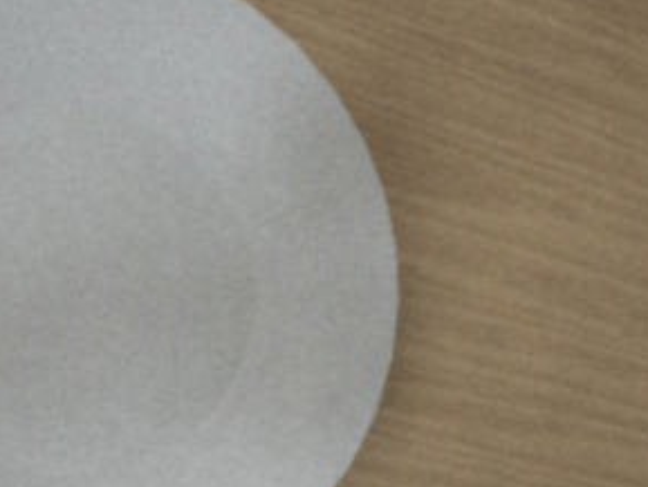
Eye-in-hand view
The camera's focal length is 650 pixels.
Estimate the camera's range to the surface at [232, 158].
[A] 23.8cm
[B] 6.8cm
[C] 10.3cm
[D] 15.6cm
[A]
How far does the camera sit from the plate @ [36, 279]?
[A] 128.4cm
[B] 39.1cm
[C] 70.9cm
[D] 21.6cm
[D]
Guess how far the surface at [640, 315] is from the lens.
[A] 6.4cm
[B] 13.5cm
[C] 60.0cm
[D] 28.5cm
[D]
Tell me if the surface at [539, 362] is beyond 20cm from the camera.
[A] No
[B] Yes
[B]
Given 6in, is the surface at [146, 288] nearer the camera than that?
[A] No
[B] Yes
[A]
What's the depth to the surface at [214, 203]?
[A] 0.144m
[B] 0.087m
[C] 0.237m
[C]
